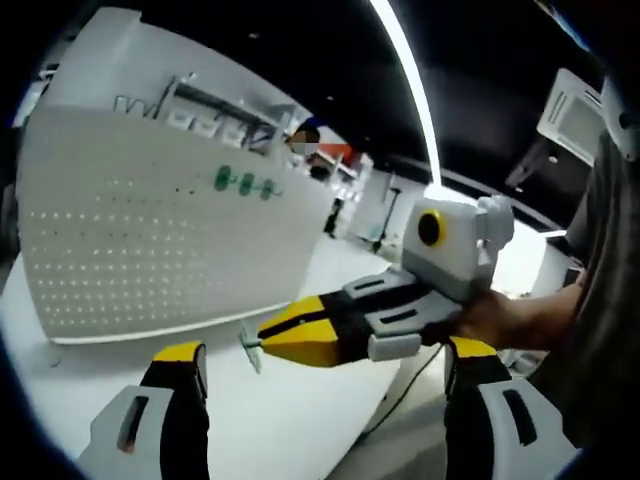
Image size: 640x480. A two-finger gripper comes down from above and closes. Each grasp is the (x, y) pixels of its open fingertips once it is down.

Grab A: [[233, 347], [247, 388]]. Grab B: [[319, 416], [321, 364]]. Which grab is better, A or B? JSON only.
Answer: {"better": "A", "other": "misses"}

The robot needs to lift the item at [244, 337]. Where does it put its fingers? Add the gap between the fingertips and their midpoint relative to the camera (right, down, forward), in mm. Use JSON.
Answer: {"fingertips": [[216, 346], [283, 389]], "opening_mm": 59, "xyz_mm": [-54, 88, 126]}

